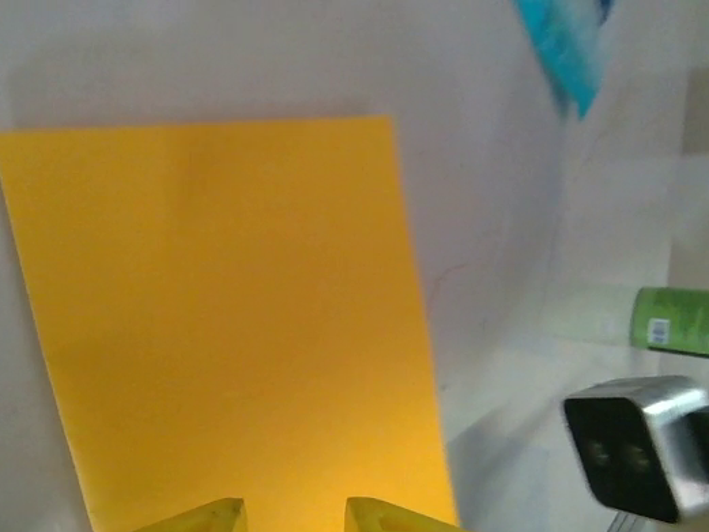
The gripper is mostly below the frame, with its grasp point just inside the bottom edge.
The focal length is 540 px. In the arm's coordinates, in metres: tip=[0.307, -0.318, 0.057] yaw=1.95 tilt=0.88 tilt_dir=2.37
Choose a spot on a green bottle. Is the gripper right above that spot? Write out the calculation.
Green bottle: at (677, 320)
Going straight down, the gripper lands at: (181, 475)
Gap right in the image ~ 0.407 m
Gap up in the image ~ -0.002 m
Image right, in the arm's axes = (cos(yaw), sin(yaw)) = (cos(1.95), sin(1.95)) = (-0.370, 0.929)
Image up, in the arm's axes = (-sin(yaw), cos(yaw)) = (-0.929, -0.370)
Move = gap right * image right + gap up * image up = 0.407 * (-0.370, 0.929) + (-0.002) * (-0.929, -0.370) = (-0.149, 0.379) m
Target = tip + move = (0.307, -0.318) + (-0.149, 0.379) = (0.158, 0.061) m
Distance to move = sqrt((-0.149)**2 + 0.379**2) = 0.407 m
Lined up (within 0.02 m)? 0.407 >= 0.02, so no
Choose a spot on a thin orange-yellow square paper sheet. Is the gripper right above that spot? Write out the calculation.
Thin orange-yellow square paper sheet: at (221, 271)
Going straight down, the gripper lands at: (181, 475)
Gap right in the image ~ 0.011 m
Gap up in the image ~ 0.044 m
Image right, in the arm's axes = (cos(yaw), sin(yaw)) = (cos(1.95), sin(1.95)) = (-0.370, 0.929)
Image up, in the arm's axes = (-sin(yaw), cos(yaw)) = (-0.929, -0.370)
Move = gap right * image right + gap up * image up = 0.011 * (-0.370, 0.929) + 0.044 * (-0.929, -0.370) = (-0.045, -0.006) m
Target = tip + move = (0.307, -0.318) + (-0.045, -0.006) = (0.262, -0.324) m
Distance to move = sqrt((-0.045)**2 + (-0.006)**2) = 0.045 m
Lined up (within 0.02 m)? 0.045 >= 0.02, so no
